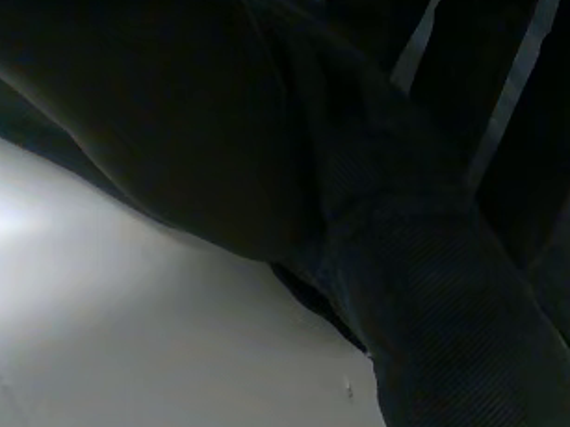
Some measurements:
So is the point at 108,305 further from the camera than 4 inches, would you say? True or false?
True.
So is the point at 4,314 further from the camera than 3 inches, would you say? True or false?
True.
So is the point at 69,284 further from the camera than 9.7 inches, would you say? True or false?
False.
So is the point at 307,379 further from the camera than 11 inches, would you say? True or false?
False.
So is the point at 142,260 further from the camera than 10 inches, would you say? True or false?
False.
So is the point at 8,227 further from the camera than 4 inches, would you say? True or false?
True.
